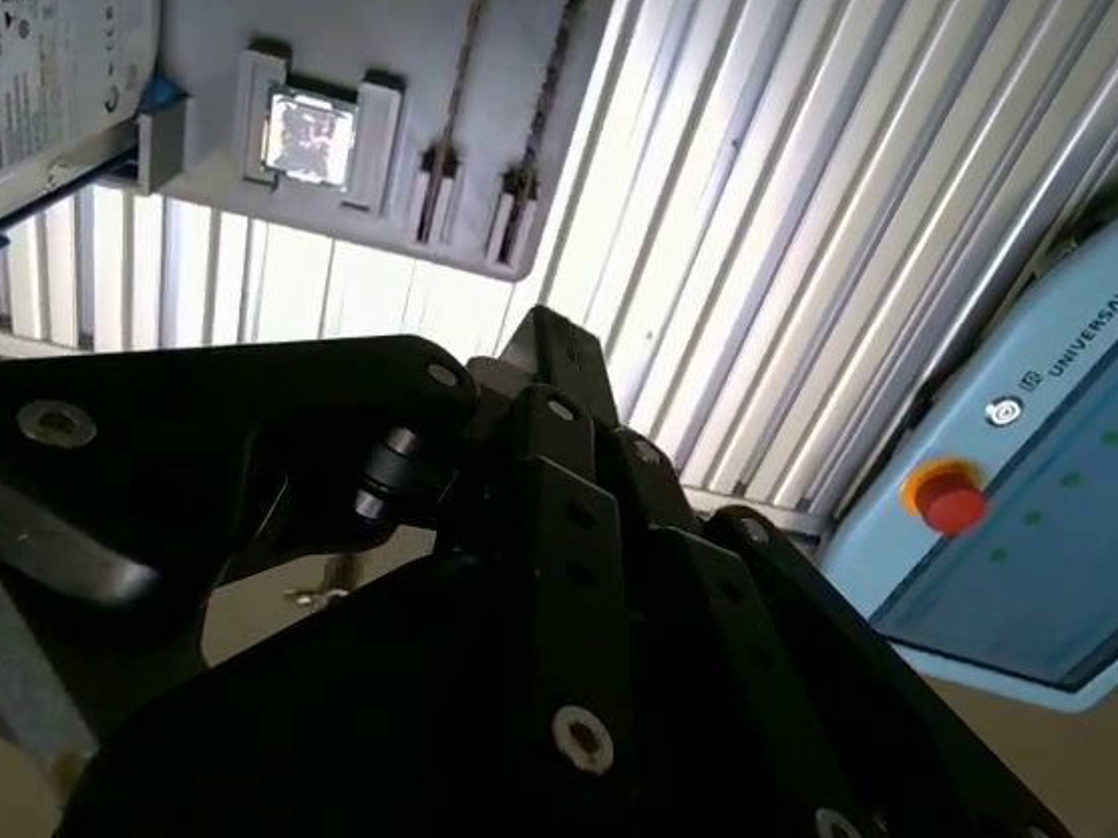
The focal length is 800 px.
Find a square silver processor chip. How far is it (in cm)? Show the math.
Location: (308, 135)
Opposite edges: (266, 130), (353, 145)
Span in pixels = sqrt((353 - 266)^2 + (145 - 130)^2) = 88 px
Real span: about 3.6 cm
Distance = focal length * real span / span in pixels = 800 * 3.6 / 88 = 32.7 cm
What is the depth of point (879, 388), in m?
0.411
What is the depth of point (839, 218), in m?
0.363
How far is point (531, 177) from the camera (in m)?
0.345
